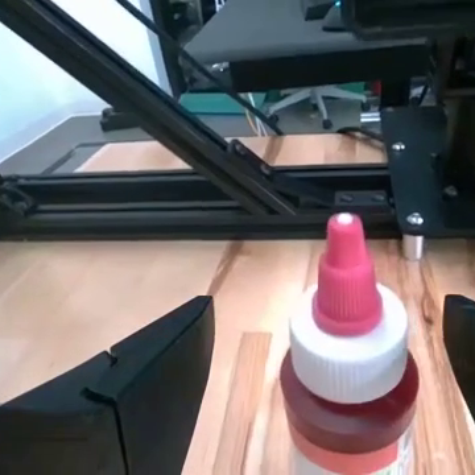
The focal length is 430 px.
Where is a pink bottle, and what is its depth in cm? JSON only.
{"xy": [348, 371], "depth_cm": 9.0}
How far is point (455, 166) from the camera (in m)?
0.270
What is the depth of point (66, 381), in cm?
6.4
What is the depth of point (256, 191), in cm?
27.2
